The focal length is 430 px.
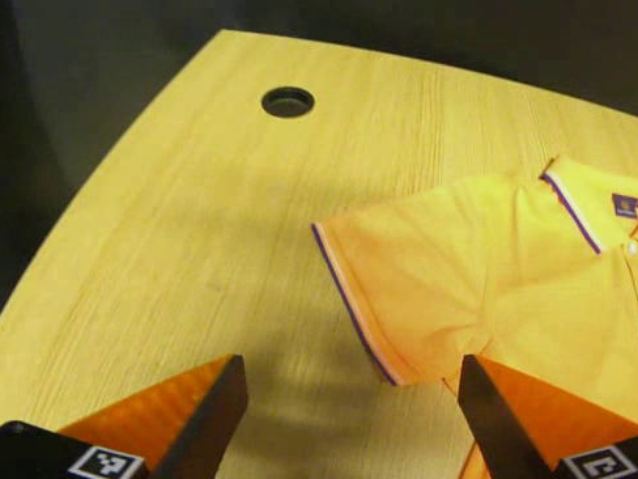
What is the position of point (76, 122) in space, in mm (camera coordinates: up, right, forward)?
(203, -408, 586)

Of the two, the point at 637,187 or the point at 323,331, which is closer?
the point at 323,331

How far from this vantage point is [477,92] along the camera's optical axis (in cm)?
43.6

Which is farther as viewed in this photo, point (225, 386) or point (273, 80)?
point (273, 80)

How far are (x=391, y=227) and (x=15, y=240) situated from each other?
63.9 cm

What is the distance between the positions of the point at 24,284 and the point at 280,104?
1.030 feet

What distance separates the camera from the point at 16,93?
48.4 centimetres

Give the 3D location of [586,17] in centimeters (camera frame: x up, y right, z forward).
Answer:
(28.1, 30.8, 34.4)

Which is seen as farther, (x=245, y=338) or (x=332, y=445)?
(x=245, y=338)

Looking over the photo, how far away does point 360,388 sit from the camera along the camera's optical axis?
255 millimetres

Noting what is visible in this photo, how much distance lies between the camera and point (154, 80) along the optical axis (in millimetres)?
568

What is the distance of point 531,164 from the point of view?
37.3cm

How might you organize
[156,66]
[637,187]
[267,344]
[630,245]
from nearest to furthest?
[267,344], [630,245], [637,187], [156,66]

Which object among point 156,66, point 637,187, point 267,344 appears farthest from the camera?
point 156,66

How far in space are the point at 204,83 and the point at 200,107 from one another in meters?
0.050

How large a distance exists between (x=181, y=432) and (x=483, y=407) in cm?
9.7

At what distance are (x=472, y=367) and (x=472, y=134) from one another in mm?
318

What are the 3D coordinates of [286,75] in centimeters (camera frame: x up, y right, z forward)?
(20.8, -3.9, 43.8)

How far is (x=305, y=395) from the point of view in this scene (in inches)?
9.87

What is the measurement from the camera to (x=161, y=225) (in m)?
0.318

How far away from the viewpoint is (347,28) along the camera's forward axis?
460 millimetres

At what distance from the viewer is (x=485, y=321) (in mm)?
280

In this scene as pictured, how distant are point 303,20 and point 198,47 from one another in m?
0.166
